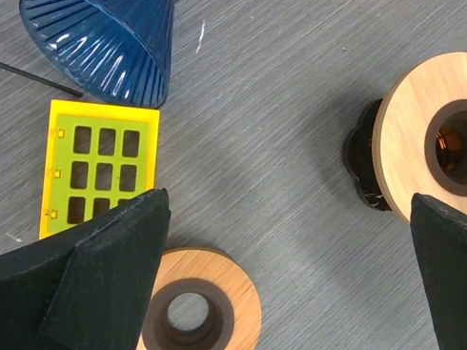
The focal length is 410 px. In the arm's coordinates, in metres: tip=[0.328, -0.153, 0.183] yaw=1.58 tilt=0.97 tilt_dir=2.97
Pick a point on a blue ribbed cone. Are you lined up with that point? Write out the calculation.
Blue ribbed cone: pixel (111, 56)
Going straight down, the gripper lands at: (235, 188)
Error right in the picture ≈ -0.087 m
Error up in the picture ≈ 0.092 m
Picture right, in the arm's axes = (cos(yaw), sin(yaw)) = (cos(1.58), sin(1.58)) = (-0.009, 1.000)
Picture up, in the arm's axes = (-sin(yaw), cos(yaw)) = (-1.000, -0.009)
Move = error right * picture right + error up * picture up = -0.087 * (-0.009, 1.000) + 0.092 * (-1.000, -0.009) = (-0.091, -0.088) m
New position = tip + move = (0.328, -0.153) + (-0.091, -0.088) = (0.237, -0.241) m
Distance to move = sqrt((-0.091)^2 + (-0.088)^2) = 0.127 m
Lined up (within 0.02 m)? 0.127 >= 0.02, so no
